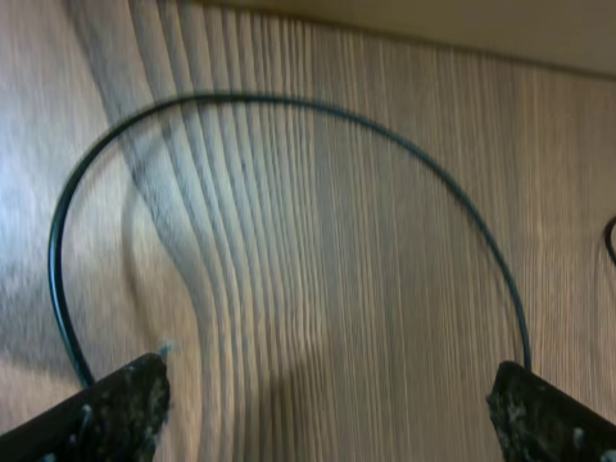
How far is the spot at [213, 320] from where the picture was taken? Use centimetres. -> 17.4cm
Report the point-to-point distance between the spot at [112, 60] and the spot at [290, 334]. Use centimetres. -> 13.1cm
Tell me the distance from the viewpoint to the spot at [444, 343]. Use centimetres. -> 20.9cm
Tell me how far into the scene the spot at [217, 166] sits, measured from the camera. Use centimetres. -> 17.6cm
Range to the spot at [390, 238]? Use centimetres. -> 20.2cm
